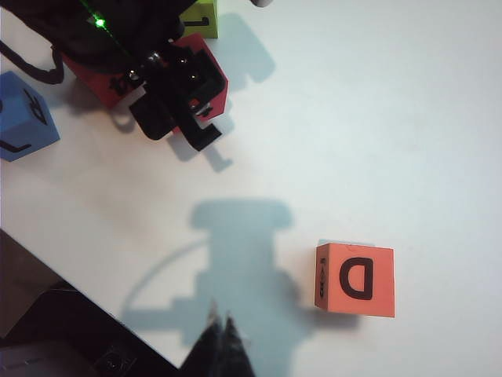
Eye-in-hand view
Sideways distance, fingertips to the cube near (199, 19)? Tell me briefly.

5.1 centimetres left or so.

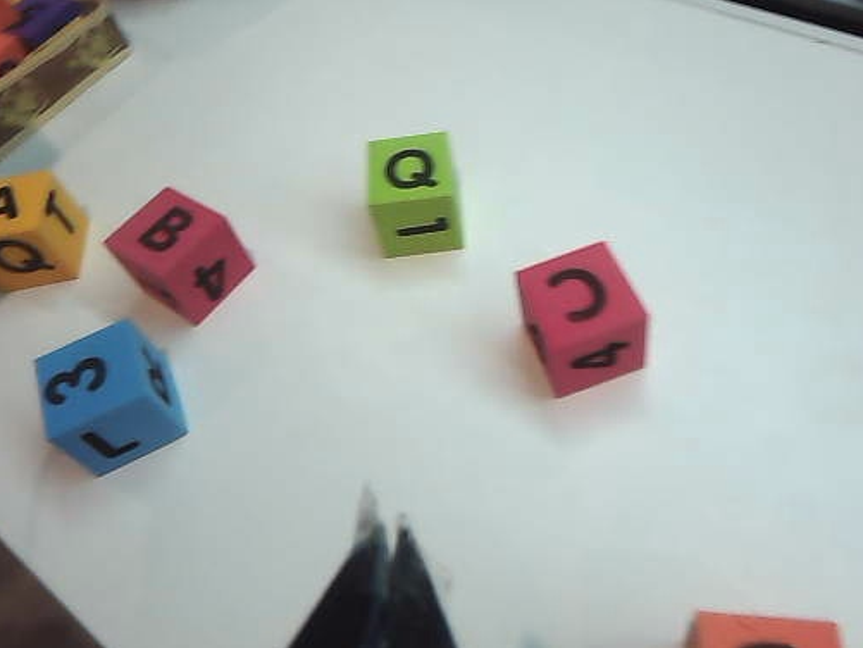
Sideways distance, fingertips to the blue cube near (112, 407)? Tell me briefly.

16.3 centimetres left or so.

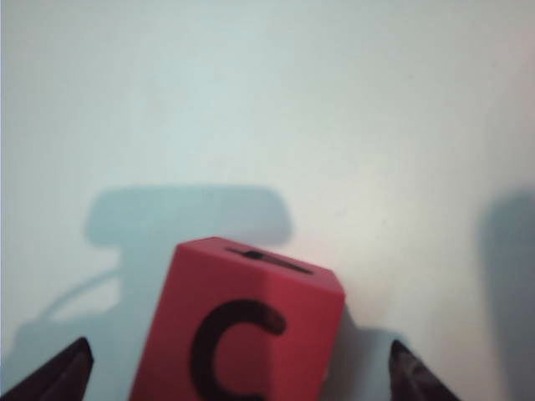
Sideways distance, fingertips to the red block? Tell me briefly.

0.1 centimetres right or so.

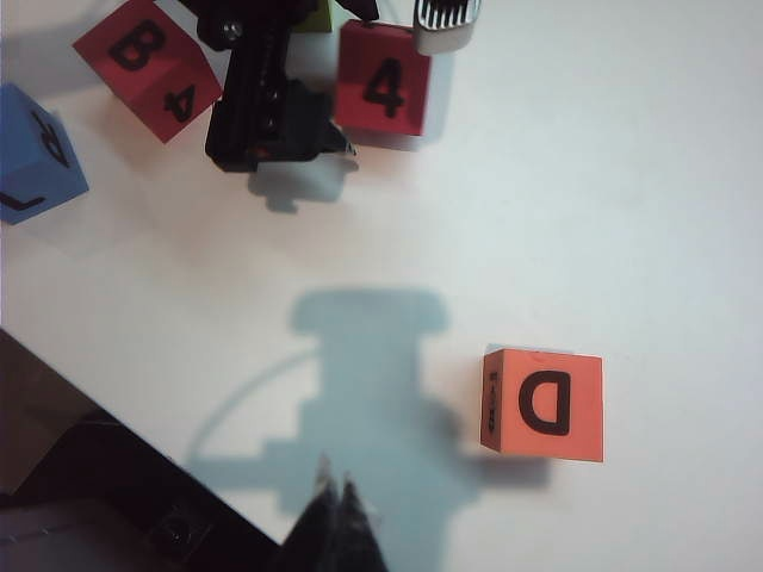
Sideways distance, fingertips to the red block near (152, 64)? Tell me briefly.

12.7 centimetres left or so.

